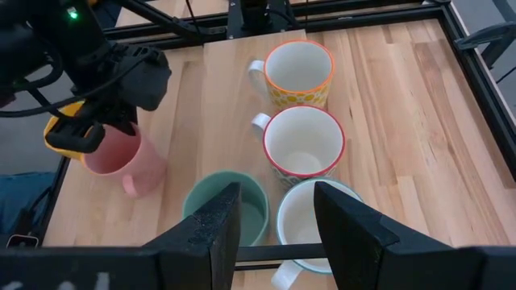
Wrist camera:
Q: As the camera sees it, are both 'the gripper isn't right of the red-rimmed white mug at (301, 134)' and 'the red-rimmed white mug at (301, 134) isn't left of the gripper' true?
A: Yes.
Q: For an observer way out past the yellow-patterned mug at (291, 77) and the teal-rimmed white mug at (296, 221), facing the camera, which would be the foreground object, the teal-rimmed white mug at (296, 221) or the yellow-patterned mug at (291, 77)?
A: The yellow-patterned mug.
